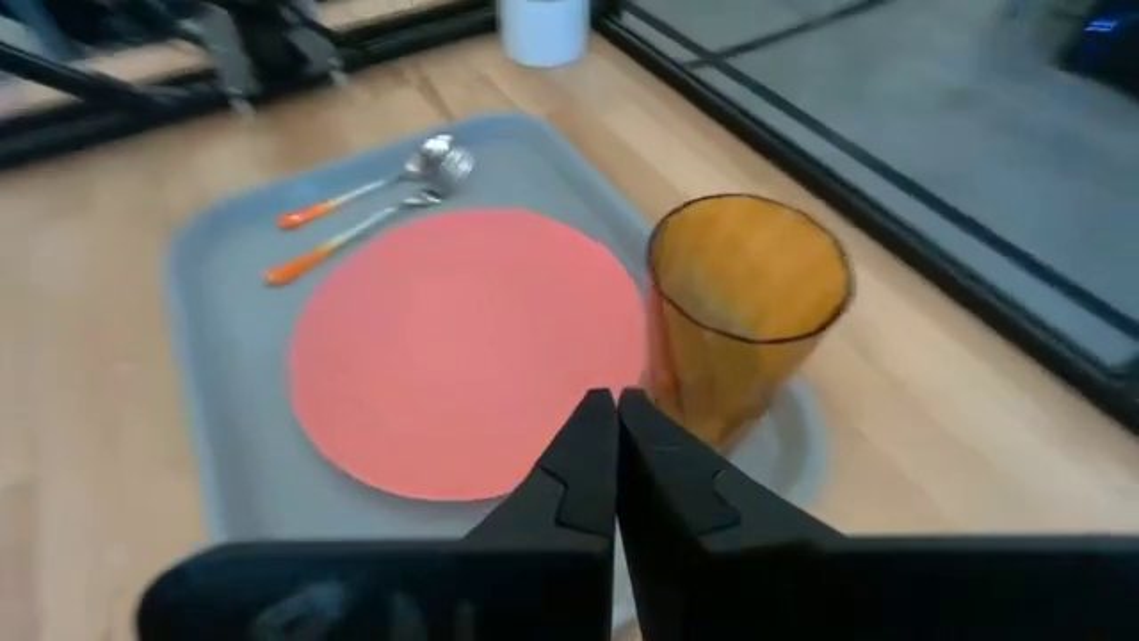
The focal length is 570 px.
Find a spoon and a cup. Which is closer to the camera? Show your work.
Spoon: pixel (420, 168), depth ≈ 55.4 cm
Cup: pixel (750, 267), depth ≈ 30.4 cm
Compare the depths: 30.4 < 55.4
Closer: cup
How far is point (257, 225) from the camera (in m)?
0.506
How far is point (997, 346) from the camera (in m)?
0.431
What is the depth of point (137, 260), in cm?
48.2
